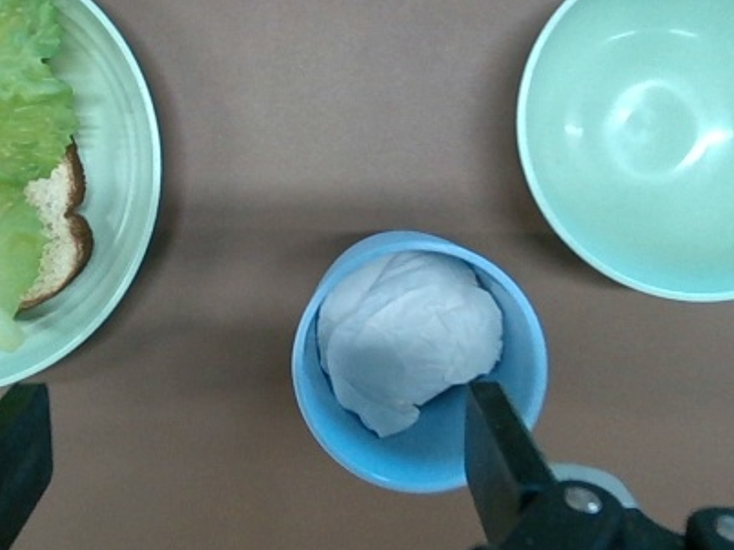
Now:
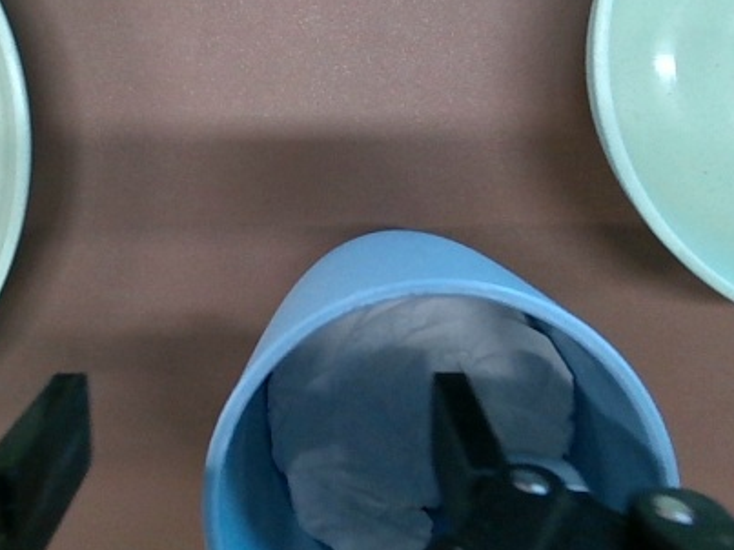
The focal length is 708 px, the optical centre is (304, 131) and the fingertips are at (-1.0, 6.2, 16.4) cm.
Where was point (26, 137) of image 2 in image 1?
[158, 167]
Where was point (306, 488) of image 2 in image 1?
[341, 384]
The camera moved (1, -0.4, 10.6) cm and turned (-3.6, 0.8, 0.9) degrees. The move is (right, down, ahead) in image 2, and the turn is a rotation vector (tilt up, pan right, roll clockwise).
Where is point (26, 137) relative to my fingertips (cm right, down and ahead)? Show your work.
Match in image 1: (158, 167)
Lens distortion: small
Corrected for the turn = (158, 167) rotated by (3.6, -0.8, -0.9) degrees = (148, 125)
Shift in x = 148 - 26 = 122 px
Pixels from centre = 148 - 304 = -156 px
Depth = (focal length · move right - pixels from centre · move ahead) / shift = (708 · 1 - (-156) · 10.6) / 122 = (708 - (-1653.6)) / 122 = 2361.6 / 122 = 19.4 cm
Right of the camera = (x - centre x) · depth / focal length = (26 - 304) · 19.4 / 708 = -7.6 cm
Down from the camera = (y - centre y) · depth / focal length = (137 - 131) · 19.4 / 708 = 0.2 cm
From the fingertips = (right, down, depth) - fingertips = (-7.6, 0.2, 19.4) - (-1.0, 6.2, 16.4) = (-6.6, -6.0, 3.0) cm
Between the fingers? no
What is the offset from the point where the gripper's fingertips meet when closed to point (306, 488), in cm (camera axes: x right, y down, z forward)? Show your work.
Match in image 1: (341, 384)
Lens distortion: small
Corrected for the turn = (341, 384) rotated by (3.6, -0.8, -0.9) degrees = (334, 334)
Shift in y = 334 - 488 = -154 px
Pixels from centre = 334 - 131 = 203 px
Depth = (focal length · move down - pixels from centre · move ahead) / shift = (708 · (-0.4) - 203 · 10.6) / (-154) = (-283.2 - 2151.8) / (-154) = -2435 / (-154) = 15.8 cm
Right of the camera = (x - centre x) · depth / focal length = (306 - 304) · 15.8 / 708 = 0.0 cm
Down from the camera = (y - centre y) · depth / focal length = (488 - 131) · 15.8 / 708 = 8.0 cm
From the fingertips = (right, down, depth) - fingertips = (0.0, 8.0, 15.8) - (-1.0, 6.2, 16.4) = (1.0, 1.8, -0.6) cm
Between the fingers? maybe
